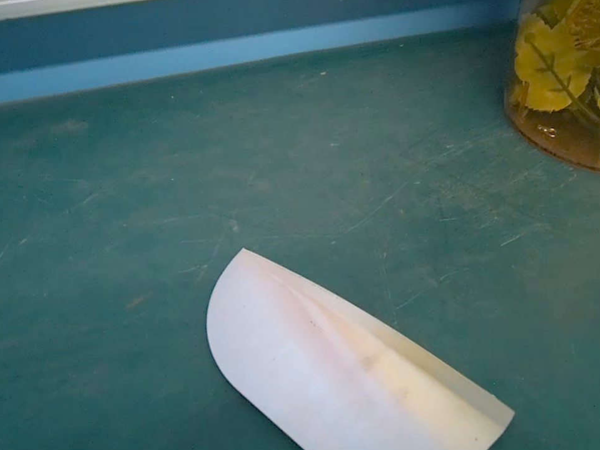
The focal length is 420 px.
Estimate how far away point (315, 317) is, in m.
0.183
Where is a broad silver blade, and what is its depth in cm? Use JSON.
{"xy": [375, 407], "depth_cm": 15.7}
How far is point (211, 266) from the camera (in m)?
0.217
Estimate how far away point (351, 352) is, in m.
0.171
